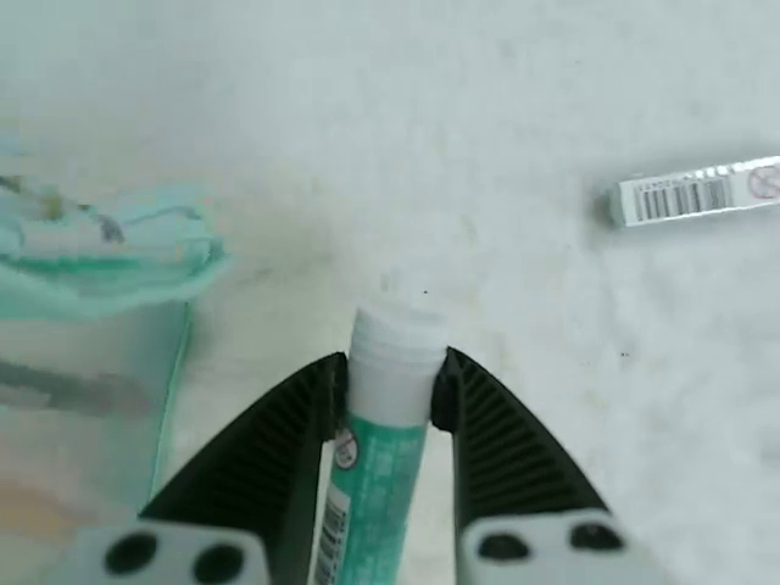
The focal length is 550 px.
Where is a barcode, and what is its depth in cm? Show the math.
Location: (701, 194)
Endpoints: (681, 182), (685, 214)
Apparent span = √((685 − 681)² + (214 − 182)²) = 32 px
Real span ≈ 1.1 cm
Distance = focal length × real span ÷ apparent span = 550 × 1.1 ÷ 32 = 18.9 cm
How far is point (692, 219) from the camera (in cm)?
19.3
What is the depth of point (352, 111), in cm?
21.6
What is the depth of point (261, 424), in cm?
10.5
